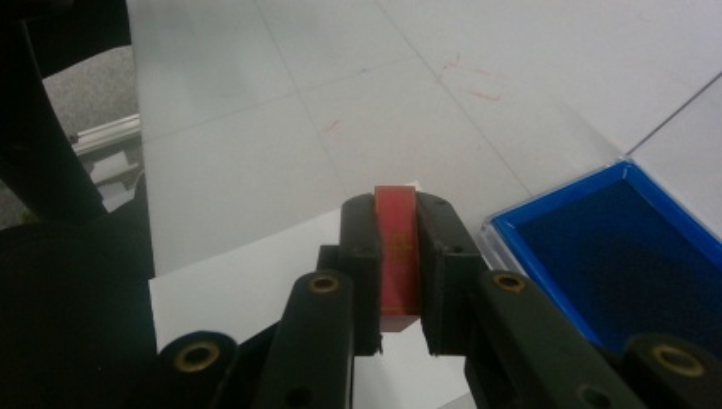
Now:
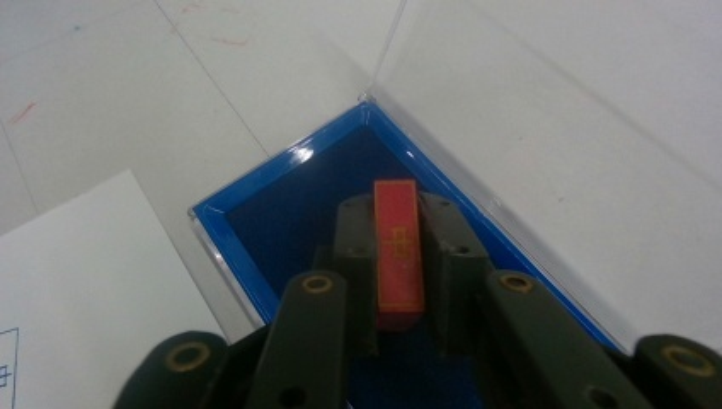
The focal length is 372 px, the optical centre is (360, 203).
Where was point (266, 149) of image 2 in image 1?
[524, 184]
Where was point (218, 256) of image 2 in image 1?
[512, 259]
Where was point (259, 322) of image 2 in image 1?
hidden
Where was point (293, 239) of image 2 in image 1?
[575, 257]
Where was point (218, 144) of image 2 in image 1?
[484, 173]
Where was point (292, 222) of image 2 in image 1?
[572, 243]
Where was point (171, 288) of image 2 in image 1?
hidden
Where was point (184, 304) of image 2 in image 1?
hidden
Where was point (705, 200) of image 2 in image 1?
out of view
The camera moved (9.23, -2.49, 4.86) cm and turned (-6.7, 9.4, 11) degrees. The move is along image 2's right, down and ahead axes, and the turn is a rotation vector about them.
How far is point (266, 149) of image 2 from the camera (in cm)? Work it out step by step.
Match in image 1: (524, 184)
Lens distortion: small
Corrected for the turn = (524, 184) rotated by (6.7, -9.4, -11) degrees = (448, 118)
Shift in x = 448 - 266 = 182 px
Pixels from centre = 448 - 360 = 88 px
Depth = (focal length · move right - pixels from centre · move ahead) / shift = (372 · 9.23 - 88 · 4.86) / 182 = (3433.56 - 427.68) / 182 = 3005.88 / 182 = 16.5 cm
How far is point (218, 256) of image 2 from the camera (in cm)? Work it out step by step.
Match in image 1: (512, 259)
Lens distortion: small
Corrected for the turn = (512, 259) rotated by (6.7, -9.4, -11) degrees = (448, 191)
Shift in x = 448 - 218 = 230 px
Pixels from centre = 448 - 360 = 88 px
Depth = (focal length · move right - pixels from centre · move ahead) / shift = (372 · 9.23 - 88 · 4.86) / 230 = (3433.56 - 427.68) / 230 = 3005.88 / 230 = 13.1 cm
